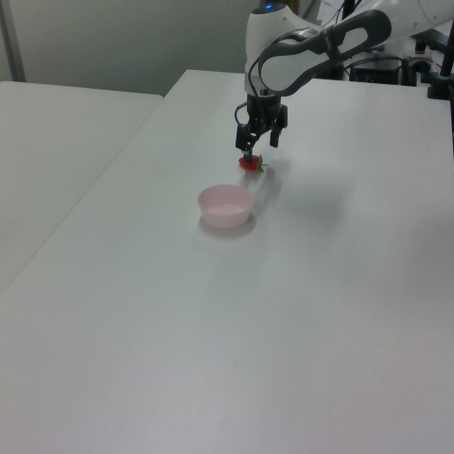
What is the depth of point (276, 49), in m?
1.082
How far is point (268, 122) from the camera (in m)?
1.323
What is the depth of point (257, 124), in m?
1.301
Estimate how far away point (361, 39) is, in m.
0.986
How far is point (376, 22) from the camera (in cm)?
96.4
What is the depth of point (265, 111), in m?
1.270
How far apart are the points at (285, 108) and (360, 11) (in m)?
0.372
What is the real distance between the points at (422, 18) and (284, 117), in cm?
43.6
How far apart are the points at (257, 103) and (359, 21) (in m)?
0.322
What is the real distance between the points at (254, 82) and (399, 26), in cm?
33.0
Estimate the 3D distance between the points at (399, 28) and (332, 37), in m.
0.108
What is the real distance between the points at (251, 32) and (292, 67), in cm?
15.8
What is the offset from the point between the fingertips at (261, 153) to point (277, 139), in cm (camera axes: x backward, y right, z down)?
0.1, 3.8, -3.4
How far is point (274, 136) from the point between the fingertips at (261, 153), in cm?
5.2
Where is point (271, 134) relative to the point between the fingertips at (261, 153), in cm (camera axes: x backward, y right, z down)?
-0.6, 2.6, -4.6
